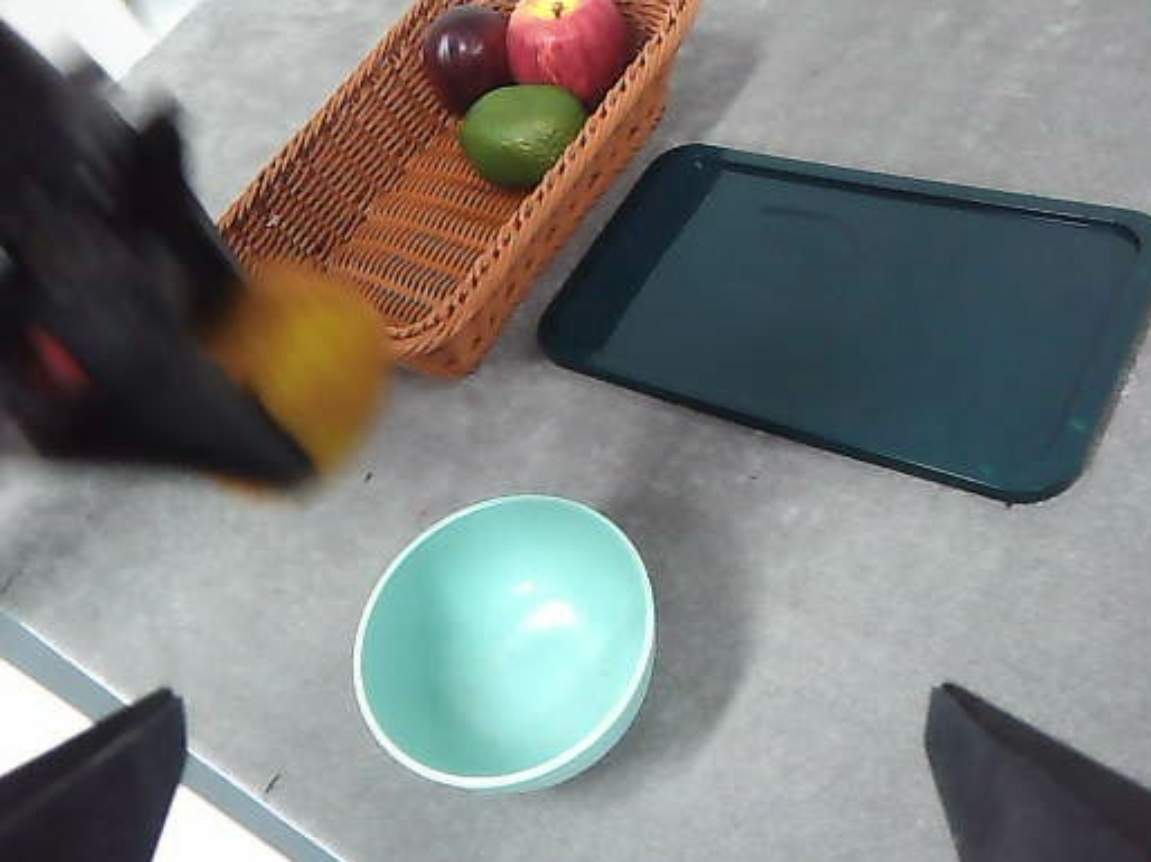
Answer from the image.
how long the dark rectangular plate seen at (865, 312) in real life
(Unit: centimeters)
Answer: close to 27.1 centimeters
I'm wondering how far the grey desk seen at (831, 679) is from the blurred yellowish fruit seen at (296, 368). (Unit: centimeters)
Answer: ~24.0 centimeters
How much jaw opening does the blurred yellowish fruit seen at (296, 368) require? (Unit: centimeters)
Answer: Approximately 5.2 centimeters.
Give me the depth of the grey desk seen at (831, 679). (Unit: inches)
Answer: 15.4 inches, roughly.
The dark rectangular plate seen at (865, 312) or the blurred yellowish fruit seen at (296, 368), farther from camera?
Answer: That's the dark rectangular plate.
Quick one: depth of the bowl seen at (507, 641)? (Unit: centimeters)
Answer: 43.9 centimeters, roughly.
